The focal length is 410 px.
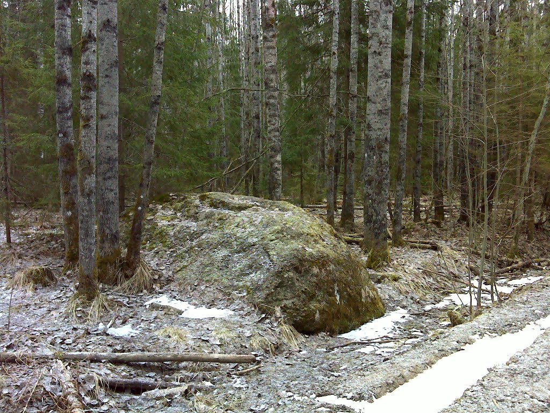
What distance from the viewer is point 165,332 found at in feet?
16.5

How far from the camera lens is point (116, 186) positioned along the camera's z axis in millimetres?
6730

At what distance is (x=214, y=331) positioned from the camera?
5.17 meters

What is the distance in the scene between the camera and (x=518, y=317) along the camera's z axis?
5828 millimetres

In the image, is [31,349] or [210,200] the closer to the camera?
[31,349]

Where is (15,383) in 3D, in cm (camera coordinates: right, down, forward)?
(-219, 149, 350)

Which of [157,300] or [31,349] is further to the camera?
[157,300]

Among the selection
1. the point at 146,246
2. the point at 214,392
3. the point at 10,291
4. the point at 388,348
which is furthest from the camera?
the point at 146,246

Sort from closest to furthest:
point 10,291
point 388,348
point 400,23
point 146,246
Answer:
point 388,348 → point 10,291 → point 146,246 → point 400,23

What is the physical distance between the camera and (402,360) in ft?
15.0

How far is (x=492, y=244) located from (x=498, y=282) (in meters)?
2.60

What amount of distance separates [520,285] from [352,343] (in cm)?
493

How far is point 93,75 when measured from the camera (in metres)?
5.81

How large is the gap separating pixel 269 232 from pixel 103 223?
269cm

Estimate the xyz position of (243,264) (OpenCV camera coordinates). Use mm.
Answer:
(-516, 932, 6691)

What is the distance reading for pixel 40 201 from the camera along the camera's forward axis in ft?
37.5

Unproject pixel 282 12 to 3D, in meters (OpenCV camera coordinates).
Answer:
(0.24, -6.49, 13.90)

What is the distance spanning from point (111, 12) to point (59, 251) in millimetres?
5187

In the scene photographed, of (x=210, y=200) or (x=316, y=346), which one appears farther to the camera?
(x=210, y=200)

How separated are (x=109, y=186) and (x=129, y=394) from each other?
12.1 ft

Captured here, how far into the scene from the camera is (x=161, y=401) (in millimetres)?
3797

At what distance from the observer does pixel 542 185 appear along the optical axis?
12305 millimetres

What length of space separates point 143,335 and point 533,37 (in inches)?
502
